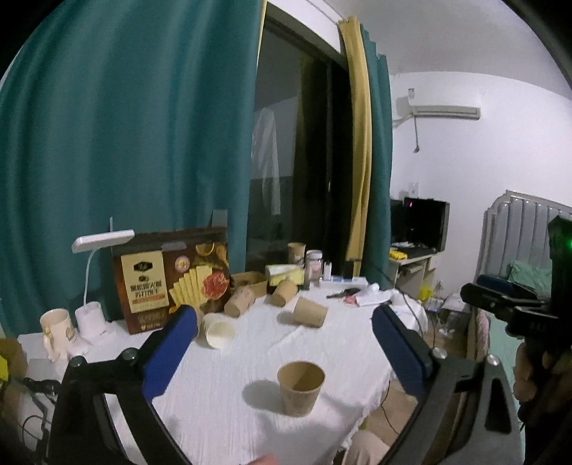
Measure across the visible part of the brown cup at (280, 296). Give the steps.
True size ≈ 9.7 cm
Opposite edges: (274, 305), (292, 282)
Size in pixels = √((292 − 274)² + (305 − 282)²) = 29 px
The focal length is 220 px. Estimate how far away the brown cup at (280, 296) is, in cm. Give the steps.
Depth = focal length × true size ÷ size in pixels = 220 × 9.7 ÷ 29 = 73.6 cm
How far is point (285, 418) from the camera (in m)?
0.28
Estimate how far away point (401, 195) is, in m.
2.05
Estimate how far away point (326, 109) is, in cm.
125.8
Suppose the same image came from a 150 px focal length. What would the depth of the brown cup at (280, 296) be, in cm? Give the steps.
Depth = focal length × true size ÷ size in pixels = 150 × 9.7 ÷ 29 = 50.2 cm
